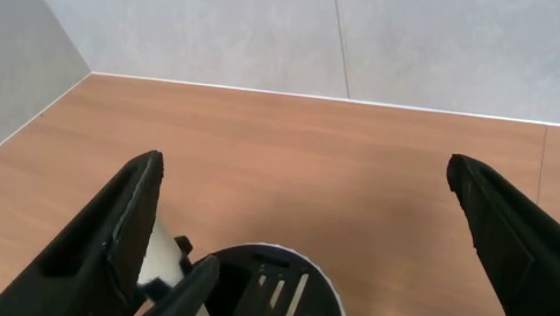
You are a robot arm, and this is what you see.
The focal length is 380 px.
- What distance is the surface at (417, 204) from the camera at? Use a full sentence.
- The estimated depth of the surface at (417, 204) from the camera is 53.1cm.
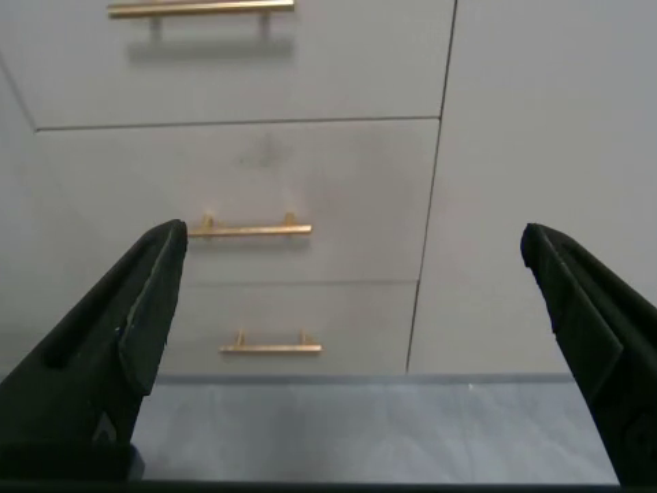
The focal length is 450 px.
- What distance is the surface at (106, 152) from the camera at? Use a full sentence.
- The estimated depth of the surface at (106, 152) from the camera is 46.9cm.
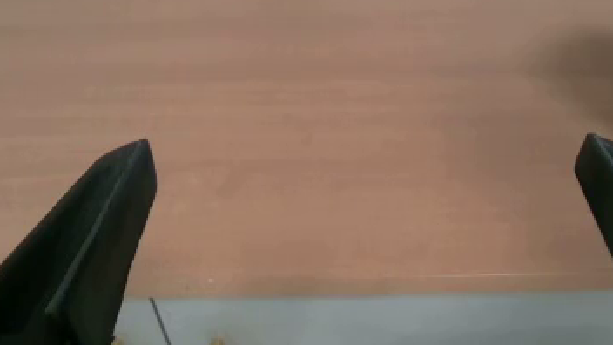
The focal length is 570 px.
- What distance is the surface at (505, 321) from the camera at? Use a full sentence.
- The estimated depth of the surface at (505, 321) from the camera is 39.3cm.
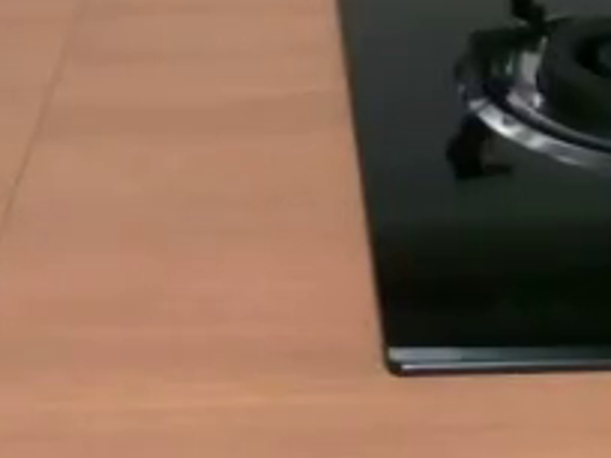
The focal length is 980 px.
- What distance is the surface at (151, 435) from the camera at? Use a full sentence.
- The estimated depth of the surface at (151, 435) from the camera is 39.0cm.
